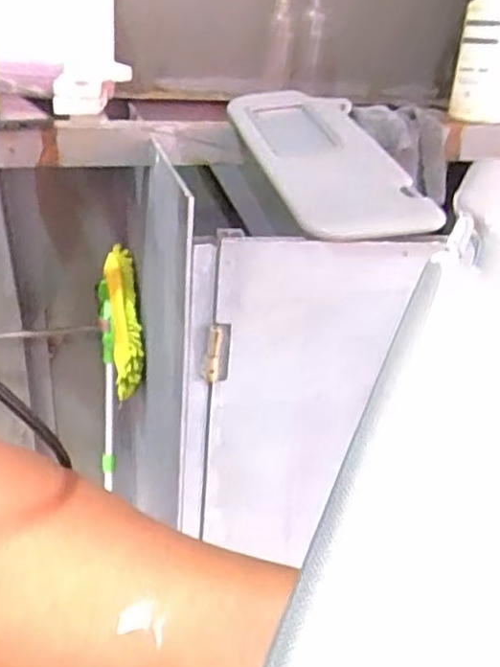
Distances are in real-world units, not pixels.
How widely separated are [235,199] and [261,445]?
0.56 metres

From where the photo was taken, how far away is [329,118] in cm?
90.8

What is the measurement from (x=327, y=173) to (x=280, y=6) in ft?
1.50

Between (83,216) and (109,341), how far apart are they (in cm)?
26.9

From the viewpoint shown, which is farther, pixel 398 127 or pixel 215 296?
pixel 398 127

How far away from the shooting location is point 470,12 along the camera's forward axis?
1011 mm

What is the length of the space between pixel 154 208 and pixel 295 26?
0.49 meters

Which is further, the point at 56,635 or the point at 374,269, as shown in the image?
the point at 374,269

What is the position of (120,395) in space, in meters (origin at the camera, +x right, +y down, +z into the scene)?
(-0.210, 0.101, 1.062)

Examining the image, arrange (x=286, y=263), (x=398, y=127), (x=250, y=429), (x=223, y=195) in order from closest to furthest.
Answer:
(x=286, y=263)
(x=250, y=429)
(x=398, y=127)
(x=223, y=195)

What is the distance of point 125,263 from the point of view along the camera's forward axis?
1.12 m

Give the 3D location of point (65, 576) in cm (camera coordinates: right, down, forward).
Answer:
(-7.7, 10.1, 26.8)

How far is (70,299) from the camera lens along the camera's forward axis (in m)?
1.35

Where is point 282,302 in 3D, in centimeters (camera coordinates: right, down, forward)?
(3.4, -3.3, 71.5)

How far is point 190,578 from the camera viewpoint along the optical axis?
0.920 feet

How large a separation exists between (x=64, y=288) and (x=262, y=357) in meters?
0.72

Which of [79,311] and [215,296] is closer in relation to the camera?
[215,296]

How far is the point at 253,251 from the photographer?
0.69m

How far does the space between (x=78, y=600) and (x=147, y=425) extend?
34.65 inches

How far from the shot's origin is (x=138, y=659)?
0.26m

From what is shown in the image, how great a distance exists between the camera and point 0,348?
47.88 inches

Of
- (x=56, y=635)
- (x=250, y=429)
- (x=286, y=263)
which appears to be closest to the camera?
(x=56, y=635)

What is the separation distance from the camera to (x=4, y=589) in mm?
264
